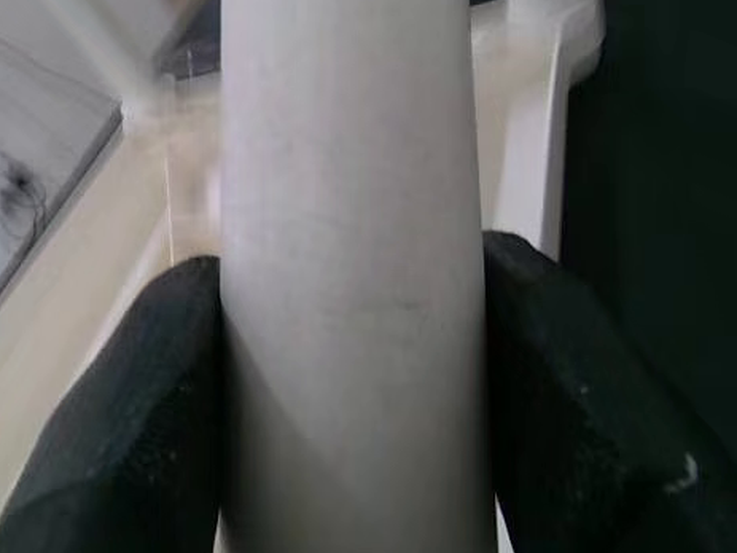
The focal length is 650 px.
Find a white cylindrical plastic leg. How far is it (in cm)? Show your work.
Position in the image: (354, 244)
Edges: (223, 209), (478, 207)
Apparent size = sqrt((478 - 223)^2 + (209 - 207)^2) = 255 px
Real size: about 3.0 cm
Distance = focal length * real size / apparent size = 650 * 3.0 / 255 = 7.6 cm
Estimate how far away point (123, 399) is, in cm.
6.1
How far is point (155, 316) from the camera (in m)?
0.073
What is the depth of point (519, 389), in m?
0.069
